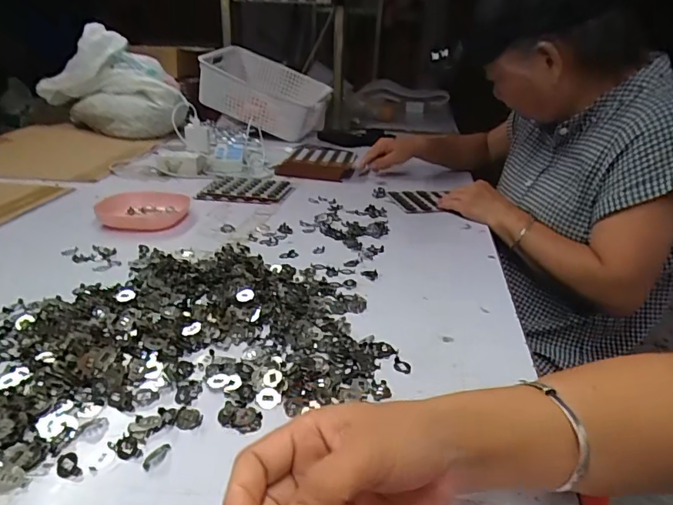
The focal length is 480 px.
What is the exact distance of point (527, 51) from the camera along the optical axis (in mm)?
741

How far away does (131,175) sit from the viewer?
3.498ft

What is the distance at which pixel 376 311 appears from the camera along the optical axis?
549mm

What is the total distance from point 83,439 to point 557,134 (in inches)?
31.48

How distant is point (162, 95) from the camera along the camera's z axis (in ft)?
4.531

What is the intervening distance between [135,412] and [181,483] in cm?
8.6

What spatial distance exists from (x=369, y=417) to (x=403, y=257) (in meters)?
0.453

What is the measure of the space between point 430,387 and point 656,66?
62.9 centimetres

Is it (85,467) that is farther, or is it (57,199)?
(57,199)

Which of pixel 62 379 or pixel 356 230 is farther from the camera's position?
pixel 356 230

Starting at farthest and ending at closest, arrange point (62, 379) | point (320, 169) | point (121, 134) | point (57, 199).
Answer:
1. point (121, 134)
2. point (320, 169)
3. point (57, 199)
4. point (62, 379)

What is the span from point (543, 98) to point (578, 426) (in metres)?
0.612

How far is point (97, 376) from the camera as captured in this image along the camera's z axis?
420 millimetres

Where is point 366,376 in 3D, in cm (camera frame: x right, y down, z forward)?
(2.8, 11.4, 44.3)

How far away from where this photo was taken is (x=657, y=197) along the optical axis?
0.644 metres

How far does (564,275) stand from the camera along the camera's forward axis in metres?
0.721

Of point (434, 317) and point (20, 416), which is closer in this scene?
point (20, 416)

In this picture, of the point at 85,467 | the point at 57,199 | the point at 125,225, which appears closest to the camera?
the point at 85,467

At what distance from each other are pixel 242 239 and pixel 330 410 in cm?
50.1

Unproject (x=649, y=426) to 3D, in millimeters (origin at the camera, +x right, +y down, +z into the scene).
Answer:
(200, 111, 307)

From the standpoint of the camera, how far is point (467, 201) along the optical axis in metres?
0.870

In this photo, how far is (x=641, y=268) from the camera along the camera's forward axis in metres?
0.663

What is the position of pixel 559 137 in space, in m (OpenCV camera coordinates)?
(0.379, -0.196, 0.818)
